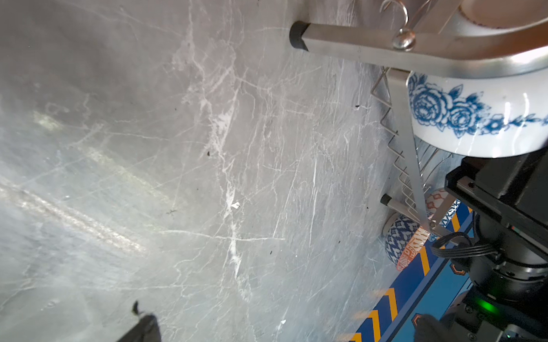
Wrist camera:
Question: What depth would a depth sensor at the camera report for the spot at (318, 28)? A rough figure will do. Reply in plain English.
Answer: The depth is 166 millimetres.

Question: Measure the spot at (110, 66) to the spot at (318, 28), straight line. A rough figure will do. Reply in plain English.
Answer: 117 millimetres or so.

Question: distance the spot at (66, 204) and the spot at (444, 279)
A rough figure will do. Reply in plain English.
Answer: Roughly 924 millimetres.

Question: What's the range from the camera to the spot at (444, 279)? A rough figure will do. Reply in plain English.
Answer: 758 millimetres from the camera.

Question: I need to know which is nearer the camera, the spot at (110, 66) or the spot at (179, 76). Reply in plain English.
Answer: The closer one is the spot at (110, 66).

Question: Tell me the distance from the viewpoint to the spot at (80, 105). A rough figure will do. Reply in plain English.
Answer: Approximately 131 millimetres.

